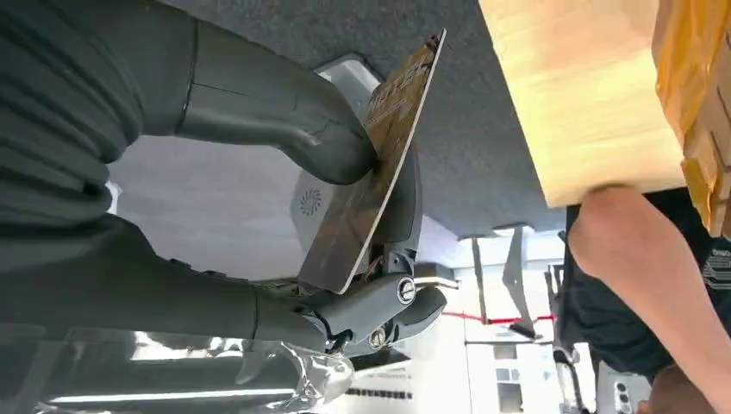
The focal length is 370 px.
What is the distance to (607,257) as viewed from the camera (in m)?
0.460

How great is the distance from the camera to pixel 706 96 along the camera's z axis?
18.1 centimetres

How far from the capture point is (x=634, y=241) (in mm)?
437

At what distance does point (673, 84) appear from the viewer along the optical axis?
20.9cm

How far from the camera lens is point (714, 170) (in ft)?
0.650

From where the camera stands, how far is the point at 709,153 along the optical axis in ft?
0.646

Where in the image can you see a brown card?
(379, 172)

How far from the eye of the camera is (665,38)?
0.692 ft

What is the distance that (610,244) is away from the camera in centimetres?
45.6
